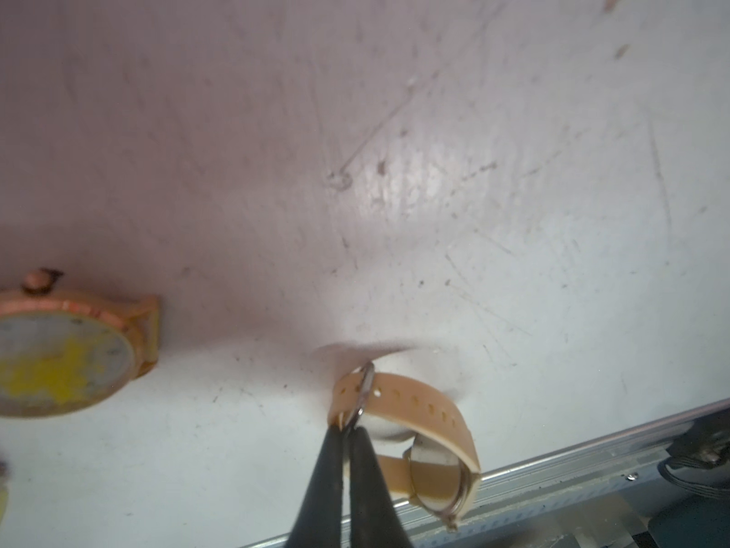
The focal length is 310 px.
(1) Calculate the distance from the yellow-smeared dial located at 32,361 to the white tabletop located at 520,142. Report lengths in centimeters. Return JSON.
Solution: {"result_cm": 10.6}
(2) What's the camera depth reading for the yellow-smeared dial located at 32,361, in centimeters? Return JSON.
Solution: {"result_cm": 5.4}
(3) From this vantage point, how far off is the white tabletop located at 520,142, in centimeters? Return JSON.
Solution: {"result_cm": 6.8}
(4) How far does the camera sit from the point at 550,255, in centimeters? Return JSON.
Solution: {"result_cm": 9.1}
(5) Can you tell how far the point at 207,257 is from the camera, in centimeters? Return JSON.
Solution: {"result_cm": 6.5}
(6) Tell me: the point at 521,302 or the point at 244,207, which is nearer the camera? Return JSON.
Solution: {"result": "point at 244,207"}
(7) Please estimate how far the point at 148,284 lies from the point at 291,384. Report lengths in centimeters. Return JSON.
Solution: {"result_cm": 5.3}
